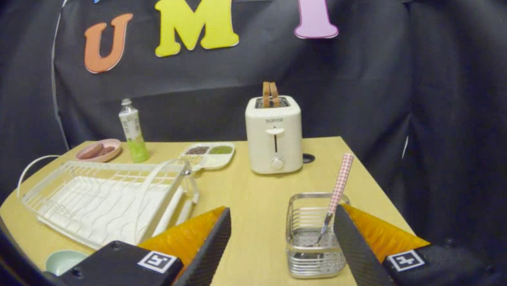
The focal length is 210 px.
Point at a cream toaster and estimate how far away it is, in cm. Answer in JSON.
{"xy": [271, 113], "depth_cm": 42.6}
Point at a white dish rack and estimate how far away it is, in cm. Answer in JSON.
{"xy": [127, 208], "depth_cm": 30.6}
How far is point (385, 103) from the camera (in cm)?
76.9
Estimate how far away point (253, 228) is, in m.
0.297
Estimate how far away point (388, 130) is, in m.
0.804
